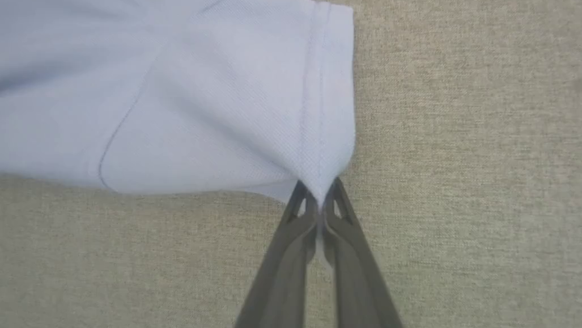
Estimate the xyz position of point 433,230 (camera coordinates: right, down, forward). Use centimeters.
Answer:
(6.8, 3.2, 12.9)

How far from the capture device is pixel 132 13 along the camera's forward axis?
16.7 centimetres

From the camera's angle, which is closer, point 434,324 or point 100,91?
point 434,324

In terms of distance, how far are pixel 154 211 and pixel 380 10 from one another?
167 mm

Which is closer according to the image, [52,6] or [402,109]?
[402,109]

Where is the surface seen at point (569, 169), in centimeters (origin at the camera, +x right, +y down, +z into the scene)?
(12.8, 0.3, 11.7)

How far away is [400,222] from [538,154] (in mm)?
71

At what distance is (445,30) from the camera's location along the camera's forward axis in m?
0.133

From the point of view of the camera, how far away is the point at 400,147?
0.134m

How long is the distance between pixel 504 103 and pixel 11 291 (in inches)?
12.43

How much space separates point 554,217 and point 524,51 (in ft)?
0.261

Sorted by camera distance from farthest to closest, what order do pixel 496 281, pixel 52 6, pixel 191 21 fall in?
pixel 52 6, pixel 191 21, pixel 496 281

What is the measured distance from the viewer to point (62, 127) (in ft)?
0.523

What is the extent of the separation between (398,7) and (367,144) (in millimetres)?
75

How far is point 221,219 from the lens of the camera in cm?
15.2

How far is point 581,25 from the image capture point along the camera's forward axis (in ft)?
0.392

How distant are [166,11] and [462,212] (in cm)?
19.3

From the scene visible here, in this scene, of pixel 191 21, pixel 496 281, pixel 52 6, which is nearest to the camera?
pixel 496 281

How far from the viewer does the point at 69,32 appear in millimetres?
172

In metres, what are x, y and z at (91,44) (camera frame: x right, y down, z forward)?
(-0.118, -0.071, 0.167)

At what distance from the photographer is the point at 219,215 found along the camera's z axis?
153 millimetres

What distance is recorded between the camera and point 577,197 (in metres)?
0.116

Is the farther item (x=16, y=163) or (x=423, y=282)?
(x=16, y=163)
